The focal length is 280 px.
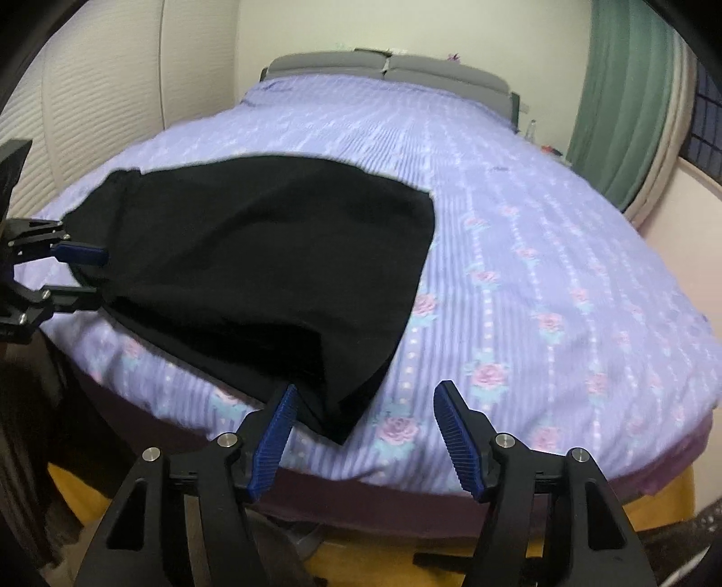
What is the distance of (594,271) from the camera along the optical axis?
219 mm

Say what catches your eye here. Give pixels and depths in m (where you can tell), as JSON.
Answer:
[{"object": "bed", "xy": [542, 252], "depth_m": 0.231}, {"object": "grey headboard", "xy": [387, 67]}]

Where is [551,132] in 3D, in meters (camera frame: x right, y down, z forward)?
(1.548, -1.427, 1.495)

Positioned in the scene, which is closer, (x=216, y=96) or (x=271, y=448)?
(x=271, y=448)

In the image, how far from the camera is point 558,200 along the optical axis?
337 mm

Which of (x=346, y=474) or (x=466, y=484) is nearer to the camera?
(x=466, y=484)

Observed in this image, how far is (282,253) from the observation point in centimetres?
19.6

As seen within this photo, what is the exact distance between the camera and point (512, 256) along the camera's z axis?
222mm

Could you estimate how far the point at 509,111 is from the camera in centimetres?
131.3

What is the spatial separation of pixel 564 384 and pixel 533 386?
1.13 inches

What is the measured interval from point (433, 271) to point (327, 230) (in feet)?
0.292

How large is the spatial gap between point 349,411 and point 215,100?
252.8 cm

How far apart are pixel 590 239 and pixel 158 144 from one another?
38.83 inches

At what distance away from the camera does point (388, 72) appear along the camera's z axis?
1335 mm

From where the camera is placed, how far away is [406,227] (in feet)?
0.756

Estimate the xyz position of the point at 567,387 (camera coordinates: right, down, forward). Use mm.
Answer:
(143, 54, 147)

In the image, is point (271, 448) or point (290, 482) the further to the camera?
point (290, 482)

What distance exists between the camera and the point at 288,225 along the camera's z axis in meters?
0.215
